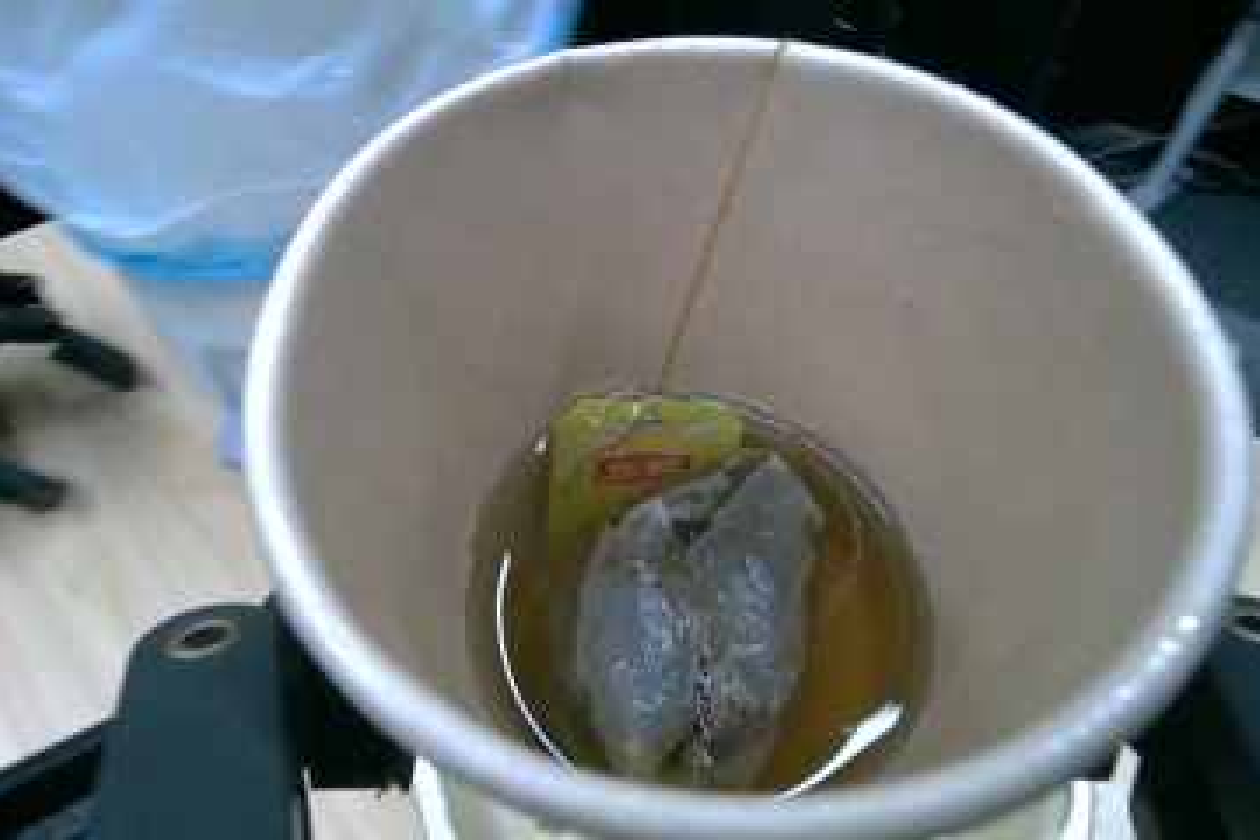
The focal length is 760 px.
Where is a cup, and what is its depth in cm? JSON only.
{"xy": [946, 306], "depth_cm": 9.9}
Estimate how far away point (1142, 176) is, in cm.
171.1
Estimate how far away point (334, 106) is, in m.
0.239
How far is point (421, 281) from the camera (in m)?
0.093
